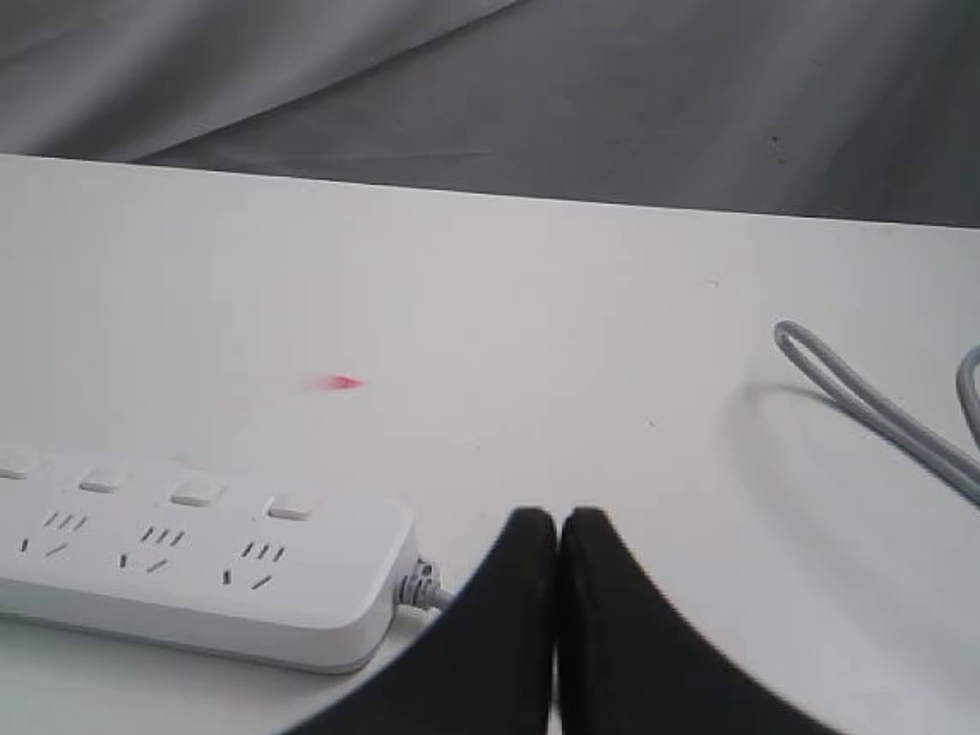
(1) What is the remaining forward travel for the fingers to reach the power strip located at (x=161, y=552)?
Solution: Around 17.9 cm forward.
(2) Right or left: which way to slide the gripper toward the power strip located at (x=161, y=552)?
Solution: Going by the photo, left.
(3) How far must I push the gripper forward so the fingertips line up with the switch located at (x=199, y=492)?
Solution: 21.3 cm more.
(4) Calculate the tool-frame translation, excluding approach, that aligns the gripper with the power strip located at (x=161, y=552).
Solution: It's 14.5 cm left and 10.2 cm down in the gripper's frame.
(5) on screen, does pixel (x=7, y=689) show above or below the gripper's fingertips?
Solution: Pixel (x=7, y=689) appears below the gripper's fingertips in the picture.
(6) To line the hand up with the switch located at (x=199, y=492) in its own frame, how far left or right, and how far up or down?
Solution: The alignment correction needed for the switch located at (x=199, y=492) in the gripper's frame is 14.3 cm left and 9.4 cm down.
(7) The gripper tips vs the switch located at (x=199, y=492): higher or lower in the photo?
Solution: In the photo, the gripper tips appear lower than the switch located at (x=199, y=492).
